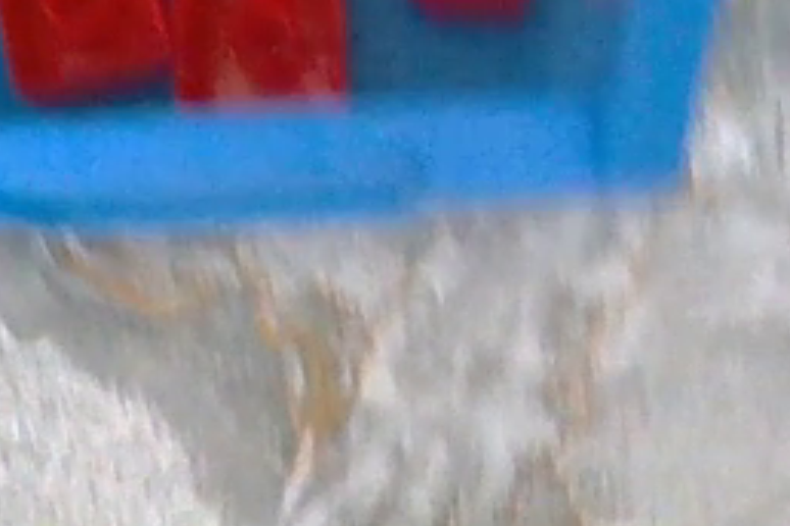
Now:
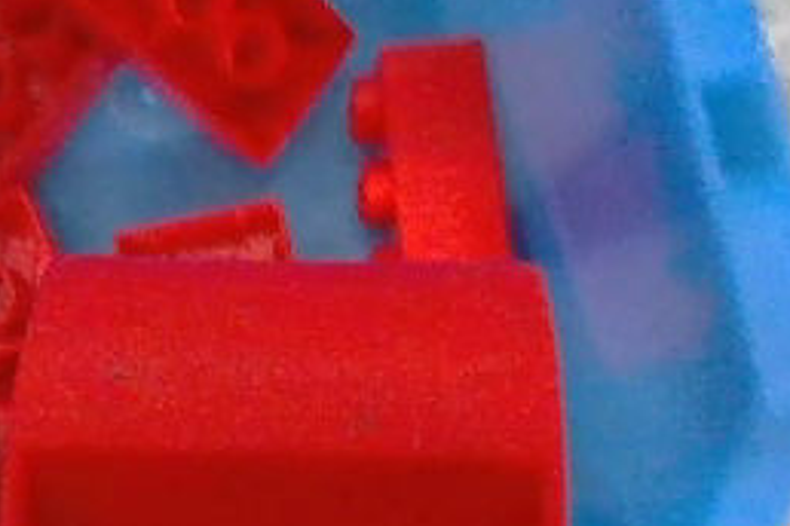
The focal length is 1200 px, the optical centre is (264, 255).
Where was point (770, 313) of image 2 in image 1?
out of view
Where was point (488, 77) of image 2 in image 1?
out of view
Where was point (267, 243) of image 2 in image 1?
out of view
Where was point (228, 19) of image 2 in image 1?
out of view
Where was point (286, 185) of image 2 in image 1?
out of view
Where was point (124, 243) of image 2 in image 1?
out of view
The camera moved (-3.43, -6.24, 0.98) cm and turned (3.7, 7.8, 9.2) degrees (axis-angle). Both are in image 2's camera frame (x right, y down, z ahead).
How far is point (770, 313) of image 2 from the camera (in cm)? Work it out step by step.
In image 1: out of view, so can't triangulate
Depth by eye ≈ 13.0 cm
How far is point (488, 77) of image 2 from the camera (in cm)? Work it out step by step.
In image 1: out of view, so can't triangulate
Depth by eye ≈ 21.3 cm
